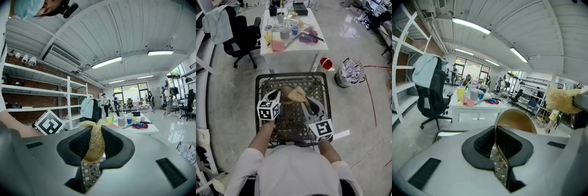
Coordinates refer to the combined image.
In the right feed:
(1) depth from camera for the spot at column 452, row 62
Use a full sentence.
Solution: The spot at column 452, row 62 is at a depth of 385.1 centimetres.
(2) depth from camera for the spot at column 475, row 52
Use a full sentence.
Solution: The spot at column 475, row 52 is at a depth of 324.0 centimetres.
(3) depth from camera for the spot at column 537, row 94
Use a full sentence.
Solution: The spot at column 537, row 94 is at a depth of 280.2 centimetres.
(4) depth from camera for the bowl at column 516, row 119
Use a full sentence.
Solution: The bowl at column 516, row 119 is at a depth of 13.7 centimetres.
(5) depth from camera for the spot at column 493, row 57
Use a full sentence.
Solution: The spot at column 493, row 57 is at a depth of 355.8 centimetres.
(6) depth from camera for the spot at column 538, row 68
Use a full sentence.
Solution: The spot at column 538, row 68 is at a depth of 268.7 centimetres.
